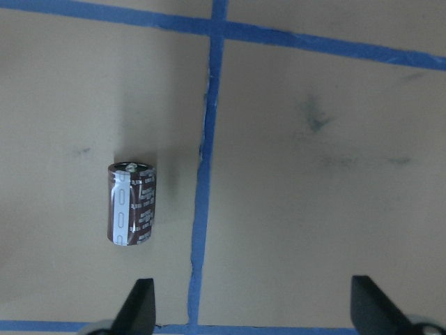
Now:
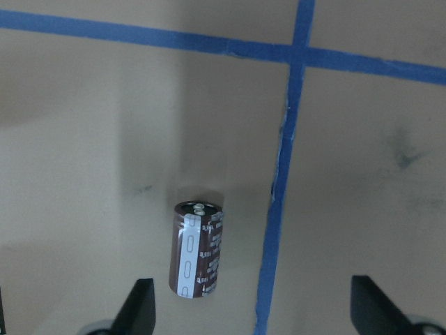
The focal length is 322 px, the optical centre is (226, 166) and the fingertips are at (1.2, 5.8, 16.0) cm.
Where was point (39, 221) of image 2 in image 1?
out of view
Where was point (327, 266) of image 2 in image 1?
[253, 219]
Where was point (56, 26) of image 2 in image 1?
out of view
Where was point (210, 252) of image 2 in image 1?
[141, 204]
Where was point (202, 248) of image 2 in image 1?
[132, 200]
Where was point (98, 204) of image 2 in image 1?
[40, 166]
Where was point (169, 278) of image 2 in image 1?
[107, 230]
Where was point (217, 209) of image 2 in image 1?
[148, 167]
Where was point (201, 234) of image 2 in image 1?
[131, 187]
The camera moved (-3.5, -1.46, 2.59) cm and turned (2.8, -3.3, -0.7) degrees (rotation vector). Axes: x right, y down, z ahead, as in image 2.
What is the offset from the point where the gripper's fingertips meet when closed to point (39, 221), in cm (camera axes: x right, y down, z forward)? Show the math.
In image 1: out of view, so can't triangulate
Estimated depth ≈ 20.7 cm
Right of the camera = (x − centre x) × depth ÷ focal length = (39 − 226) × 20.7 ÷ 322 = -12.0 cm
Down from the camera = (y − centre y) × depth ÷ focal length = (221 − 166) × 20.7 ÷ 322 = 3.5 cm
From the fingertips = (right, down, depth) − fingertips = (-12.0, 3.5, 20.7) − (1.2, 5.8, 16.0) = (-13.2, -2.3, 4.7) cm
Would closing now pinch that exact spot? no
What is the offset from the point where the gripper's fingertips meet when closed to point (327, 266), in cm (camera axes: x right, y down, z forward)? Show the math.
In image 1: (253, 219)
Lens distortion: small
Without the rotation = (253, 219) rotated by (-2.8, 3.3, 0.7) degrees = (271, 236)
Parallax in x = 271 − 327 = -56 px
Pixels from centre = 271 − 226 = 45 px
Depth = (focal length × move right − pixels from centre × move ahead) ÷ parallax = (322 × (-3.5) − 45 × 2.59) ÷ (-56) = (-1127 − 116.55) ÷ (-56) = -1243.55 ÷ (-56) = 22.2 cm
Right of the camera = (x − centre x) × depth ÷ focal length = (327 − 226) × 22.2 ÷ 322 = 7.0 cm
Down from the camera = (y − centre y) × depth ÷ focal length = (266 − 166) × 22.2 ÷ 322 = 6.9 cm
From the fingertips = (right, down, depth) − fingertips = (7.0, 6.9, 22.2) − (1.2, 5.8, 16.0) = (5.8, 1.1, 6.2) cm
Would closing now pinch that exact spot? no
